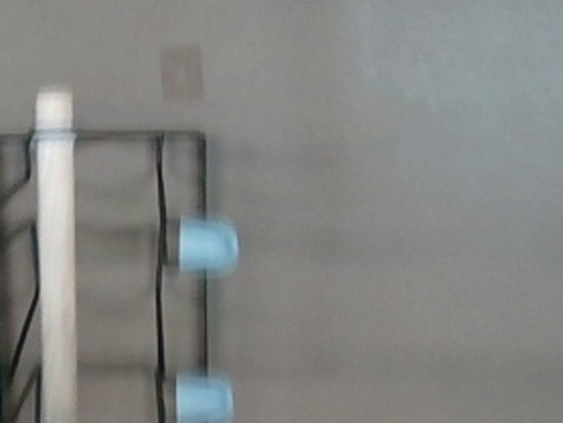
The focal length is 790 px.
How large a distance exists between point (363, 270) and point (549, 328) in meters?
0.12

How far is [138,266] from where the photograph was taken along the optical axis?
1.529 ft

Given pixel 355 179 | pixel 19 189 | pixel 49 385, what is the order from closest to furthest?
pixel 49 385, pixel 19 189, pixel 355 179

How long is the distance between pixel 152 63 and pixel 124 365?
182 millimetres

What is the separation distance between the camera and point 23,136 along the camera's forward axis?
0.45 meters

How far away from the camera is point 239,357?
0.48 m

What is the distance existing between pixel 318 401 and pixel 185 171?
0.540ft

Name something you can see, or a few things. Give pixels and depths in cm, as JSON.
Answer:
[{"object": "holder", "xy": [189, 162], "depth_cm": 46.5}]

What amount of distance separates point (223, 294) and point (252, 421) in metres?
0.08

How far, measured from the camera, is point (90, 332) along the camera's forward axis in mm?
465

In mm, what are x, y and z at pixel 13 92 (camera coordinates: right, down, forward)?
(-157, -70, 448)

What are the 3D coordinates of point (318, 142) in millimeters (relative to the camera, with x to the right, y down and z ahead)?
(20, -40, 475)

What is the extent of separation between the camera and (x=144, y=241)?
465mm

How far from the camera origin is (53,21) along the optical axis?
448 mm

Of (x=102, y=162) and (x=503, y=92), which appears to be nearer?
(x=102, y=162)

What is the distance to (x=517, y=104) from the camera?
1.608 feet

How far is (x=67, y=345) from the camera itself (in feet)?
0.92

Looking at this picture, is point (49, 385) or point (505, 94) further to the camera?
point (505, 94)
